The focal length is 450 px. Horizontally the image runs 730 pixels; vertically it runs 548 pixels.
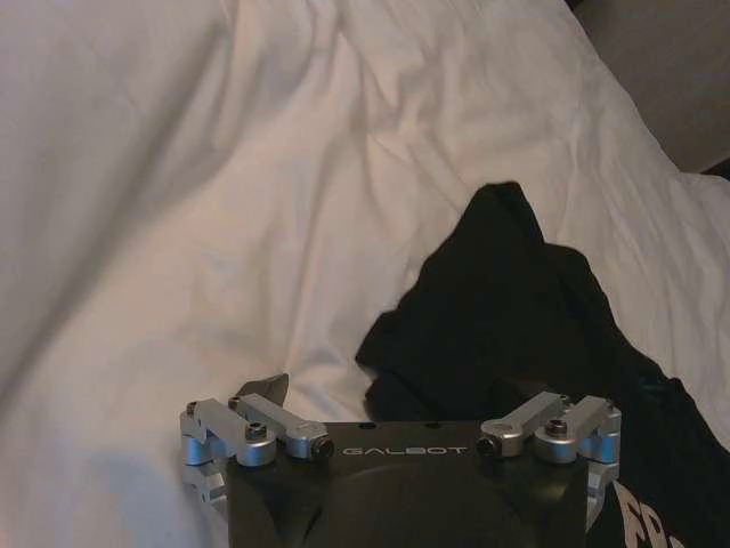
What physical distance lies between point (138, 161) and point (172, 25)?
7.9 cm

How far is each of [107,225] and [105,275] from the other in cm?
2.2

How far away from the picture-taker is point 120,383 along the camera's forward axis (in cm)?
16.6

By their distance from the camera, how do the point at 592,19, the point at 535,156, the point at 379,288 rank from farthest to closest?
the point at 592,19
the point at 535,156
the point at 379,288

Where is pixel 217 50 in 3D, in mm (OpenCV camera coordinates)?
(-85, -129, 249)

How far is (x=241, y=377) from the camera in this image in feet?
0.631

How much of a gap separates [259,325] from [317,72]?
0.206m

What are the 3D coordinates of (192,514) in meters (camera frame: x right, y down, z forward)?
(-0.065, 0.085, 0.162)

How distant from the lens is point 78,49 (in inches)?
7.12

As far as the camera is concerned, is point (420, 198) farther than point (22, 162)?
Yes

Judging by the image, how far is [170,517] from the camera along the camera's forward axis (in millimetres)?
158

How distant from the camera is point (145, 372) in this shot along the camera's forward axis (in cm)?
17.3

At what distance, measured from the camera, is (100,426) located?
157mm

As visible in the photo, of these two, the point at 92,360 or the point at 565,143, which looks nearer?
the point at 92,360

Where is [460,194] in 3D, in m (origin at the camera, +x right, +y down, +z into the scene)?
(0.072, -0.068, 0.356)

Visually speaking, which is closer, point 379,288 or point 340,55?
point 379,288

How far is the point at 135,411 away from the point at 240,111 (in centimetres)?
18.0

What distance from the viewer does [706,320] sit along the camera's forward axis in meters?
0.682

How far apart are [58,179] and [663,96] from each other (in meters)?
3.646

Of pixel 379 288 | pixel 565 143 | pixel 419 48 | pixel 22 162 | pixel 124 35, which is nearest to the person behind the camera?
pixel 22 162

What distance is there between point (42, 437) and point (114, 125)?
0.125 m

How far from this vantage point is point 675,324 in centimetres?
58.3

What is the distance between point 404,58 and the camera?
1.331 feet
